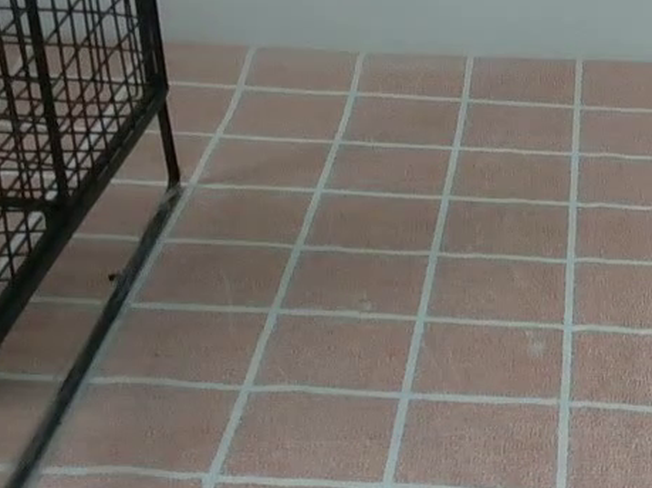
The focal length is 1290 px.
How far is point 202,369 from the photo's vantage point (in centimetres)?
42.1

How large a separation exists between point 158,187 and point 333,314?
112mm

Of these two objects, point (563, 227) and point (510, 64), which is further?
point (510, 64)

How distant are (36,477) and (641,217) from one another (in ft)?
0.791

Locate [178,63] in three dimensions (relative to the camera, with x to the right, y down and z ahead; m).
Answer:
(-0.066, -0.083, 0.615)

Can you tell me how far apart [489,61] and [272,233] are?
0.577 ft

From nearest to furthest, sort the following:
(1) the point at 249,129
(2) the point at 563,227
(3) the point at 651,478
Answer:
(3) the point at 651,478
(2) the point at 563,227
(1) the point at 249,129

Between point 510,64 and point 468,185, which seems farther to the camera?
point 510,64

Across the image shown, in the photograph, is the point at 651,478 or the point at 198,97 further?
the point at 198,97

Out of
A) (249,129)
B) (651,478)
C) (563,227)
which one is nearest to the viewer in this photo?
(651,478)

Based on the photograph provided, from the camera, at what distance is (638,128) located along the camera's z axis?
0.550 metres

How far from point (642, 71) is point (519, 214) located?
0.146 metres

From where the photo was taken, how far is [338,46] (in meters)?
0.622

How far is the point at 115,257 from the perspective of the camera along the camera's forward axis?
1.576 ft

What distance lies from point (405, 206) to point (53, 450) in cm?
17.2

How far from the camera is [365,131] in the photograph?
55.5cm

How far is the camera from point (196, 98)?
1.914 feet

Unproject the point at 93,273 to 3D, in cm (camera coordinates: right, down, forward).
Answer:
(-8.1, 1.1, 47.2)

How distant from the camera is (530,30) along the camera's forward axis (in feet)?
1.980

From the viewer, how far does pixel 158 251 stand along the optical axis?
48.1 centimetres

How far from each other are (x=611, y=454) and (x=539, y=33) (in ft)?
0.924

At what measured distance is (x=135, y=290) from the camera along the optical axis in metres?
0.461

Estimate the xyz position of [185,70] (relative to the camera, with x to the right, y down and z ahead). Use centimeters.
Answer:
(-6.3, -7.9, 60.9)
